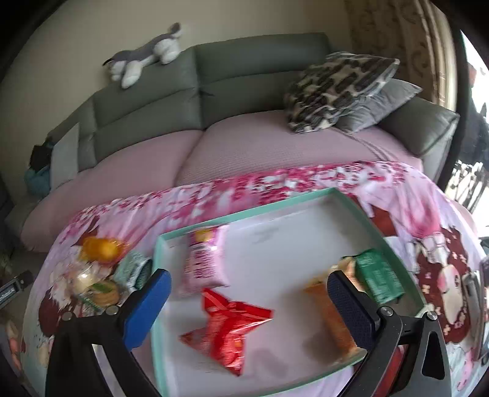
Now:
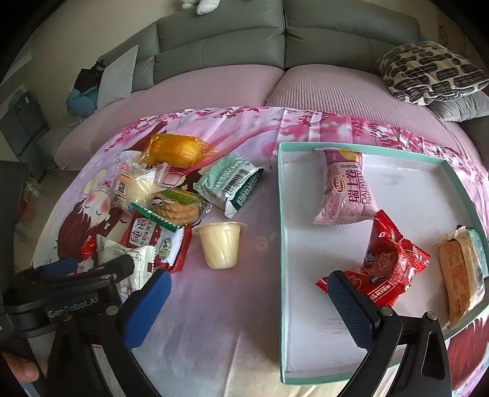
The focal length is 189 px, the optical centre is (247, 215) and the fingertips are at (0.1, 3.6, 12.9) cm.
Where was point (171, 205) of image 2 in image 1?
[97, 294]
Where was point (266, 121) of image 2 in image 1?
[164, 207]
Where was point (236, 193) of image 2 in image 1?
[135, 281]
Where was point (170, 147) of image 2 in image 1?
[96, 249]
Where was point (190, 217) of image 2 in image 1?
[112, 301]
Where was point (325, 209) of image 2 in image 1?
[180, 286]
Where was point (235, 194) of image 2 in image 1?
[135, 282]
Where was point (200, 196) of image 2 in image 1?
[117, 284]
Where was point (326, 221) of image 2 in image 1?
[186, 294]
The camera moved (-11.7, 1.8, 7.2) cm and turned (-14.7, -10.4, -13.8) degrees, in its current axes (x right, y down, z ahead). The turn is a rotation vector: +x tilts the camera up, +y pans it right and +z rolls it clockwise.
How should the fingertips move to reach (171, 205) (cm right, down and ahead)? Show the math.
In image 1: (97, 294)
Lens distortion: too large to triangulate
Depth ≈ 16.6 cm
Right of the camera ≈ -7.2 cm
Down from the camera ≈ -1.0 cm
Offset = (right, down, depth) - fingertips = (-7.2, -1.0, 16.6) - (0.1, 3.6, 12.9) = (-7.3, -4.6, 3.7) cm
Between the fingers? no
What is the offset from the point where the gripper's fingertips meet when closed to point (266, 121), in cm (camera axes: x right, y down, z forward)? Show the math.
In image 1: (164, 207)
Lens distortion: too large to triangulate
Depth ≈ 29.4 cm
Right of the camera ≈ 3.2 cm
Down from the camera ≈ -16.3 cm
Offset = (right, down, depth) - fingertips = (3.2, -16.3, 29.4) - (0.1, 3.6, 12.9) = (3.1, -19.9, 16.5) cm
Between the fingers? no
